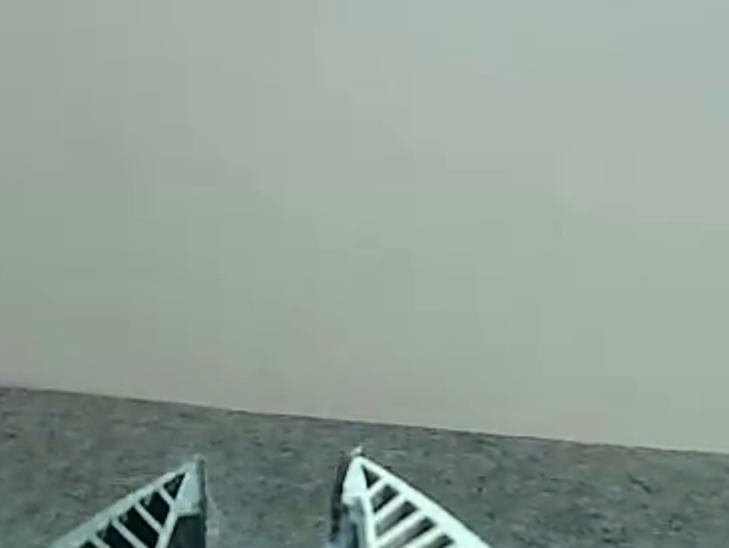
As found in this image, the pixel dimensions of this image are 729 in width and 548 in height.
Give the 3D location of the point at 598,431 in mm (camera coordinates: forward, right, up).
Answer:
(383, 96, -65)

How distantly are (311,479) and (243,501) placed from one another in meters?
0.030

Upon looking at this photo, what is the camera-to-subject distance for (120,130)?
0.357 meters

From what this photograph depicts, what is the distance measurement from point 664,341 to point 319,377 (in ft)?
0.451

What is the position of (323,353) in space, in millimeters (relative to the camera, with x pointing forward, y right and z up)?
(383, -17, -34)

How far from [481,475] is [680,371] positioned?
3.51 inches

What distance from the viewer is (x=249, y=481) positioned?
0.340 meters

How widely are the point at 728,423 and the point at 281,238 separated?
19.2 cm

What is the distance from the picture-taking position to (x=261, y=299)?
378mm

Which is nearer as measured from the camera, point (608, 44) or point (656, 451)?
point (608, 44)

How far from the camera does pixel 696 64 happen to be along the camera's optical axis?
1.093 feet

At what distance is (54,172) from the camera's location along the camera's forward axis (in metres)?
0.366

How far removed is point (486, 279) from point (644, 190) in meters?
0.065

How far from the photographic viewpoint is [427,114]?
346 mm

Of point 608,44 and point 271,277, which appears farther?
point 271,277

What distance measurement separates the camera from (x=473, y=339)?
37.5cm

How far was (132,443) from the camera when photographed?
36.2 centimetres

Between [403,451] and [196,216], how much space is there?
128 mm

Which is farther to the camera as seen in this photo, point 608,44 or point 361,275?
point 361,275

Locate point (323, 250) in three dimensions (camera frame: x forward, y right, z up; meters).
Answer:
(0.368, -0.017, 0.010)

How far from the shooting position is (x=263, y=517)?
31.8 cm
